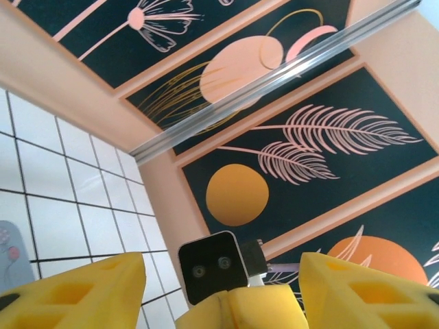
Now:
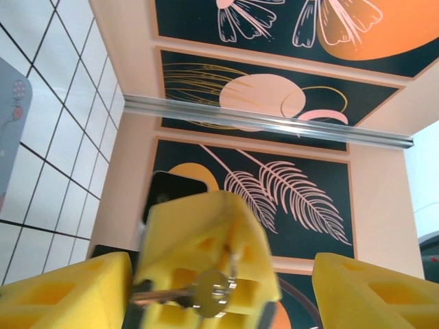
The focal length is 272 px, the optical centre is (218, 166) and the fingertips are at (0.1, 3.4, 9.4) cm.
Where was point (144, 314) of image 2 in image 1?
out of view
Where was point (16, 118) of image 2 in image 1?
[15, 258]
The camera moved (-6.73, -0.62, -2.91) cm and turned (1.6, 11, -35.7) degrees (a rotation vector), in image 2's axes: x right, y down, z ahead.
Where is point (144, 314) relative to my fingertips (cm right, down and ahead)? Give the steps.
Match in image 1: out of view, so can't triangulate
Depth: about 8.7 cm
Right of the camera = (x - centre x) * depth / focal length = (144 - 218) * 8.7 / 272 = -2.4 cm
Down from the camera = (y - centre y) * depth / focal length = (314 - 166) * 8.7 / 272 = 4.7 cm
From the fingertips = (right, down, depth) - fingertips = (-2.4, 4.7, 8.7) - (0.1, 3.4, 9.4) = (-2.5, 1.3, -0.7) cm
Between the fingers? maybe
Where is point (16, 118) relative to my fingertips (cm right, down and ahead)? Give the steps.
Match in image 1: (15, 258)
Lens distortion: small
Without the rotation = (15, 258) rotated by (-1.6, -11, 35.7) degrees = (-103, 103)
Disparity in x = -103 - 16 = -119 px
Pixels from centre = -103 - 218 = -321 px
Depth = (focal length * move right - pixels from centre * move ahead) / disparity = (272 * (-6.73) - (-321) * (-2.91)) / (-119) = (-1830.56 - 934.11) / (-119) = -2764.67 / (-119) = 23.2 cm
Right of the camera: about -17.4 cm
Down from the camera: about -4.1 cm
From the fingertips = (right, down, depth) - fingertips = (-17.4, -4.1, 23.2) - (0.1, 3.4, 9.4) = (-17.5, -7.5, 13.8) cm
Between the fingers? no
